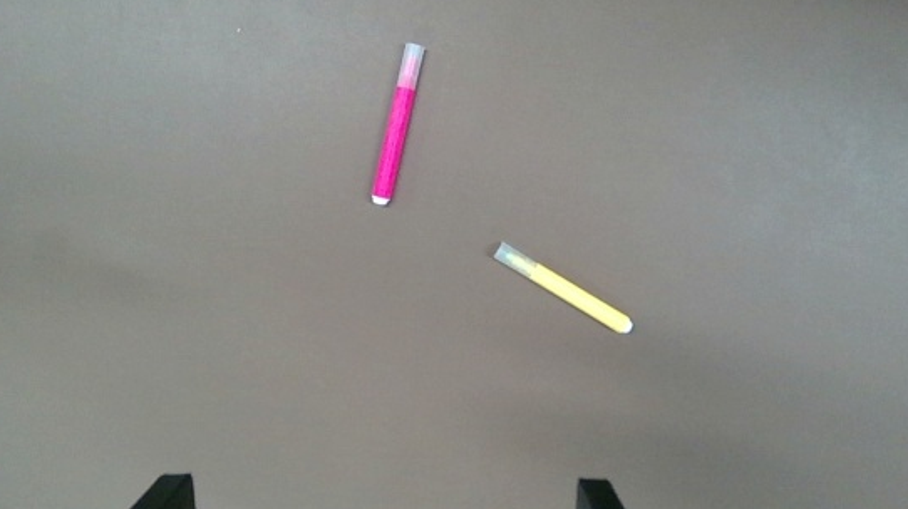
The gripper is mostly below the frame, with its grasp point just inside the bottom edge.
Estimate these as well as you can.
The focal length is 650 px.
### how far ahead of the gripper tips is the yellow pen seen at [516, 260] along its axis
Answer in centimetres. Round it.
39 cm

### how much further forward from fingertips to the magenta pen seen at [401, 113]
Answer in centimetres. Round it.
39 cm

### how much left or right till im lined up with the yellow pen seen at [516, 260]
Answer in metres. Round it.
right by 0.08 m

